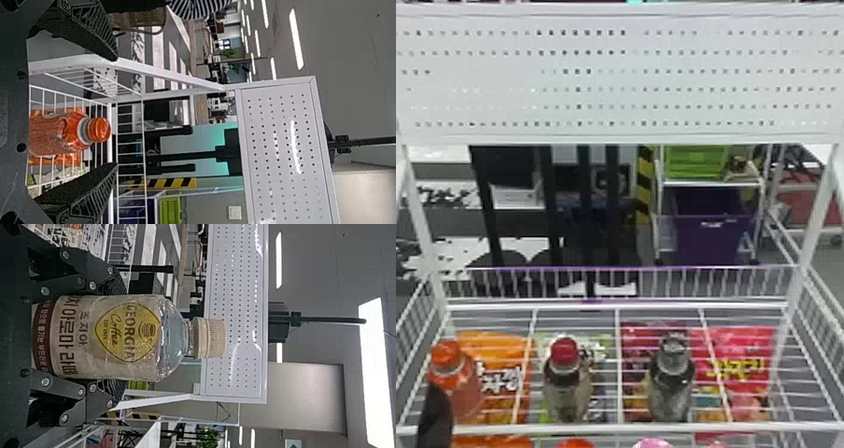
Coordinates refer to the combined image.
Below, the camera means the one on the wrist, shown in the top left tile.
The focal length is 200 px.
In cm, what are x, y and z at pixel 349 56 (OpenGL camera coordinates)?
(184.5, 66.7, -243.5)

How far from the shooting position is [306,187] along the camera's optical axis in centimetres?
44.8

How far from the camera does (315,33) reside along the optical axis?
3.30 meters

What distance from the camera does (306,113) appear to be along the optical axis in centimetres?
46.6

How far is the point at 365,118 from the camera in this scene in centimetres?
220.5

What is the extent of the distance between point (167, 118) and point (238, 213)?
1168mm

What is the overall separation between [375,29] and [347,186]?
5.250 ft

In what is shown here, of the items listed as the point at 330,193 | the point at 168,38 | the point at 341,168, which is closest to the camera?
the point at 330,193

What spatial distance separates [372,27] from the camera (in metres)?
2.08

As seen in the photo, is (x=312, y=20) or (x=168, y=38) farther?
(x=168, y=38)

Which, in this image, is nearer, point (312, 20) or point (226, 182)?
point (226, 182)

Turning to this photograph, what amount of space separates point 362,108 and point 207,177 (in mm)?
1895

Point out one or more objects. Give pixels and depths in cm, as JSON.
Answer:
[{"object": "orange bottle", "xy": [61, 134], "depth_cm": 28.9}]

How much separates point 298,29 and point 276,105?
167.16 inches

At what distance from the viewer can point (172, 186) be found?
2.08 metres

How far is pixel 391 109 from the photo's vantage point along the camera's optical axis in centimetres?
186.8

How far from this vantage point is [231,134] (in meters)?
1.45

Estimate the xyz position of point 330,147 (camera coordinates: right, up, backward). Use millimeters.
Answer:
(829, -224, -1251)
